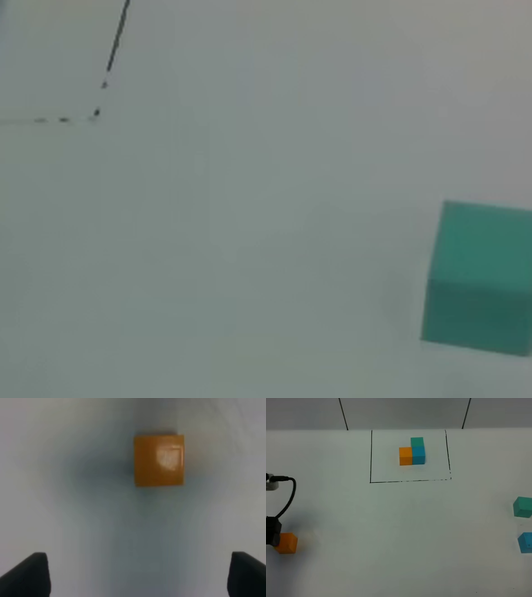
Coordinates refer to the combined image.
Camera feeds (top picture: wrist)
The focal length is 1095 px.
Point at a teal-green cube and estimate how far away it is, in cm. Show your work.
Position in the image: (486, 274)
Endpoints: (480, 349), (497, 208)
Size in pixels = sqrt((497 - 480)**2 + (349 - 208)**2) = 142 px
Physical size ~ 5.2 cm
Distance from the camera = focal length * physical size / size in pixels = 1095 * 5.2 / 142 = 40.1 cm
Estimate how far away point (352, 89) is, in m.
0.514
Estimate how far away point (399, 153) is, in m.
0.483
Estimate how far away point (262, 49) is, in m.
0.541
